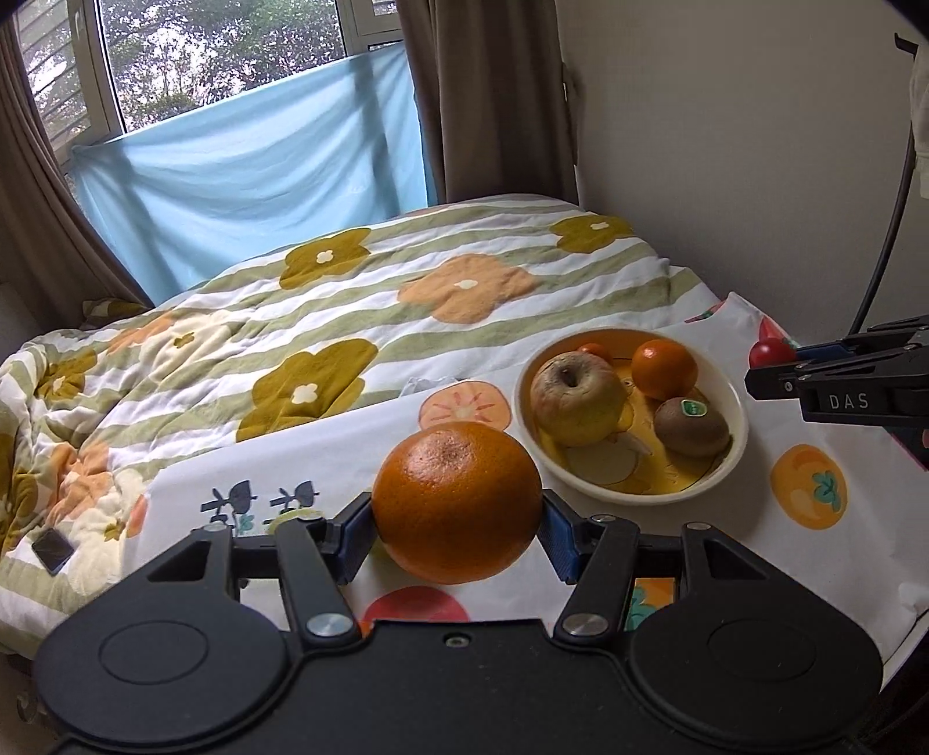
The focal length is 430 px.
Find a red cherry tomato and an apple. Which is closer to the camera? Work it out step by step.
Red cherry tomato: pixel (769, 352), depth: about 19.8 cm
Apple: pixel (575, 394), depth: about 30.6 cm
Depths: 19.8 < 30.6
Closer: red cherry tomato
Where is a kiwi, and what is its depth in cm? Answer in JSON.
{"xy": [691, 428], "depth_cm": 29.7}
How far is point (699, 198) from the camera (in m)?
0.904
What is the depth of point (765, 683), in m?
0.039
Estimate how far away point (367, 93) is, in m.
1.229
